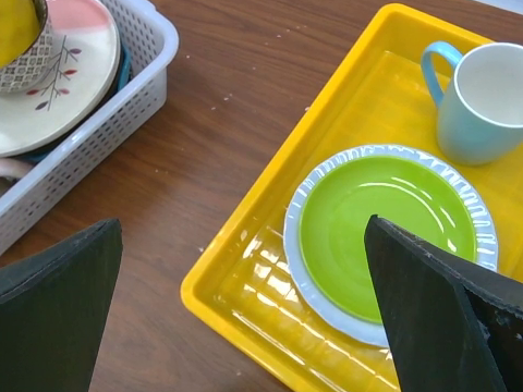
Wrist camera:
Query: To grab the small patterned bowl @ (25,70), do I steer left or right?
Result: left
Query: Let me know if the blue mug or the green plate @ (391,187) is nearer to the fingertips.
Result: green plate
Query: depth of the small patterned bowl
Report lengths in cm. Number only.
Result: 36.5
